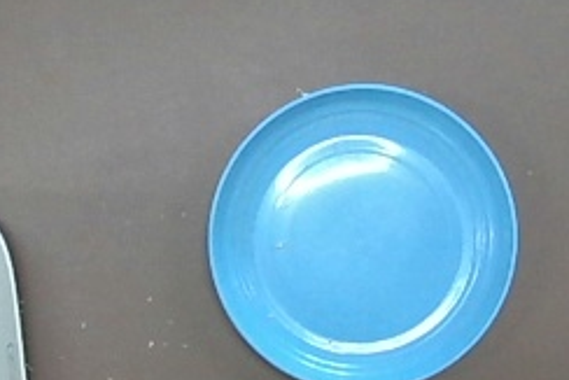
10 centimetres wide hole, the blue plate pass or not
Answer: No.
